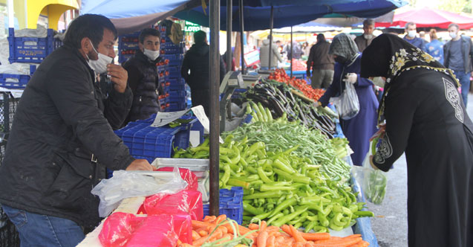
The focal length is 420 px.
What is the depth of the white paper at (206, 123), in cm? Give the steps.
Edge pixels: (196, 106), (220, 143)
Real span ≈ 30.6 cm
Apparent span = sqrt((220 - 196)^2 + (143 - 106)^2) = 44 px
Depth = focal length * real span / apparent span = 420 * 30.6 / 44 = 292.1 cm
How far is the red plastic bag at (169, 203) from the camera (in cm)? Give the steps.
Edge pixels: (142, 204), (203, 210)
Real span ≈ 30.9 cm
Apparent span = sqrt((203 - 142)^2 + (210 - 204)^2) = 61 px
Depth = focal length * real span / apparent span = 420 * 30.9 / 61 = 212.8 cm
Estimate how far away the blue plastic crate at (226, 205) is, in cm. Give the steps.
Edge pixels: (203, 205), (243, 205)
Real span ≈ 24.0 cm
Apparent span = 243 - 203 = 40 px
Depth = focal length * real span / apparent span = 420 * 24.0 / 40 = 252.0 cm
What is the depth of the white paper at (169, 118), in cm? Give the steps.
Edge pixels: (150, 125), (190, 109)
Real span ≈ 36.2 cm
Apparent span = sqrt((190 - 150)^2 + (125 - 109)^2) = 43 px
Depth = focal length * real span / apparent span = 420 * 36.2 / 43 = 353.6 cm
